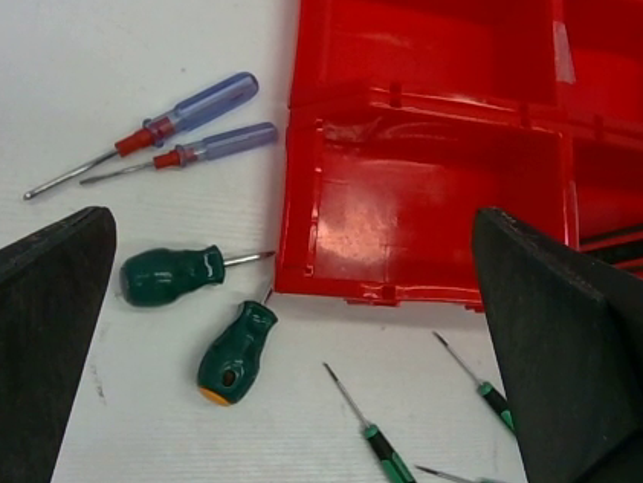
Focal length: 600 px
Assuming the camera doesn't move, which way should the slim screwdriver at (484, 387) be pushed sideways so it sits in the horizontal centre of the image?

Left

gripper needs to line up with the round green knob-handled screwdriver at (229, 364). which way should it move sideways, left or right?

Left

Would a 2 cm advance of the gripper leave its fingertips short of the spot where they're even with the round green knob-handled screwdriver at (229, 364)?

Yes

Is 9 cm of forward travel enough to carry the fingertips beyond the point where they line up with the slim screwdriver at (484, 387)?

Yes

